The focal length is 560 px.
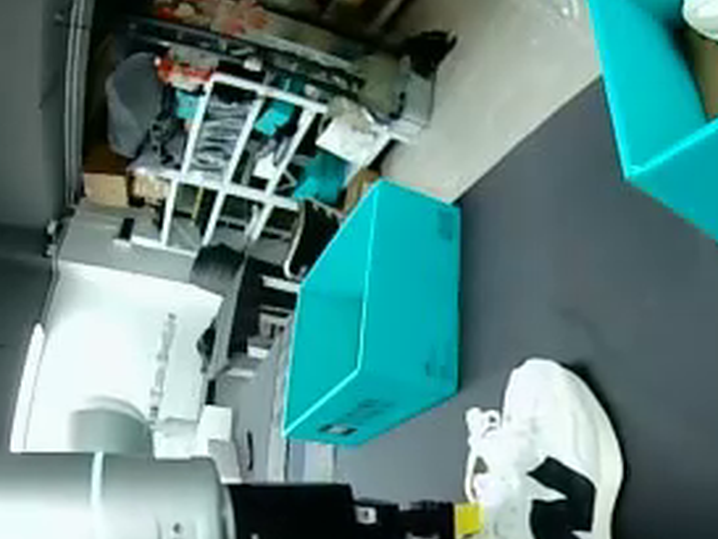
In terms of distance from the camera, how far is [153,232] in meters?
5.16

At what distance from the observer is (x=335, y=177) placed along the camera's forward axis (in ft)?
13.76

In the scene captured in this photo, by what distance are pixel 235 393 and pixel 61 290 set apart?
2.12 metres

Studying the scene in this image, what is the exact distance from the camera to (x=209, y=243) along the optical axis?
4945mm

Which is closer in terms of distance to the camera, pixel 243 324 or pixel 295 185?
pixel 243 324

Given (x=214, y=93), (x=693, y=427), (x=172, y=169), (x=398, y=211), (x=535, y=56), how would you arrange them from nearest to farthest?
(x=693, y=427) → (x=398, y=211) → (x=535, y=56) → (x=214, y=93) → (x=172, y=169)

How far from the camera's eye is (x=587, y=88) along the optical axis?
24.72 inches

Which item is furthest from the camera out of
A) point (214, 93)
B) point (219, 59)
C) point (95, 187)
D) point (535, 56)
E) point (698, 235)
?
point (95, 187)

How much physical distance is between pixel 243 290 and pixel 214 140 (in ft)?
3.67

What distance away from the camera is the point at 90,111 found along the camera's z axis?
4496 millimetres

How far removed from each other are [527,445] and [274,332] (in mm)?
3914

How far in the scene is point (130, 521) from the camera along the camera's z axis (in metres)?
0.26

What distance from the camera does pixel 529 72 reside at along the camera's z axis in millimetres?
2453

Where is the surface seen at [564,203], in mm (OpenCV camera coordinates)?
(226, -82, 599)

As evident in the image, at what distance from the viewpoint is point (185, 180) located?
13.847ft

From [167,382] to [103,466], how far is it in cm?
459.8

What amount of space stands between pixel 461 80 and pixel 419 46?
0.66 m

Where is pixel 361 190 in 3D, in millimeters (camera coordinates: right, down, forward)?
(2, -571, 3994)

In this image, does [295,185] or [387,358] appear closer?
[387,358]

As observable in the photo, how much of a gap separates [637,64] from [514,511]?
0.37 meters

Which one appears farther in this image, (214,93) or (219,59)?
(214,93)

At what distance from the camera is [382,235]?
753 mm

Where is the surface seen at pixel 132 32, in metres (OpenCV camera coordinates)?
(-1.420, -1.489, 2.952)
